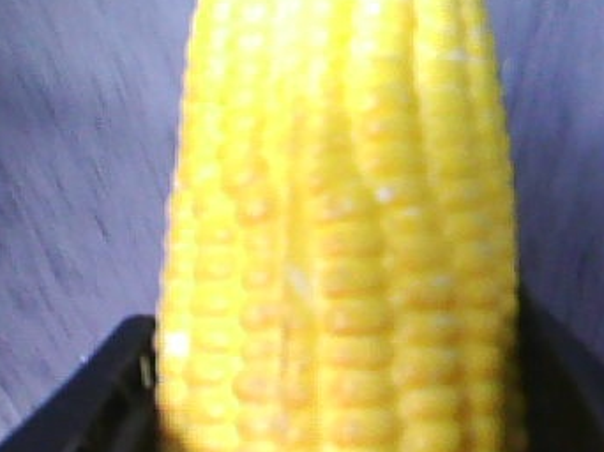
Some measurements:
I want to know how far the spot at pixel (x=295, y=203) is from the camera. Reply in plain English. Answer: About 9.0 centimeters.
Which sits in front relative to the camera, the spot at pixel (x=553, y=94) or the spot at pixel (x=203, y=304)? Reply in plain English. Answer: The spot at pixel (x=203, y=304).
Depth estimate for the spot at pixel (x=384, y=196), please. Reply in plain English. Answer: The depth is 9.0 centimeters.
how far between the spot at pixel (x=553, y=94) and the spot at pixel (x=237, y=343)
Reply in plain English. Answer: 15.5 centimeters or so.
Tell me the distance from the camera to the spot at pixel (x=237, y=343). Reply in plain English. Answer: Around 9.0 centimeters.
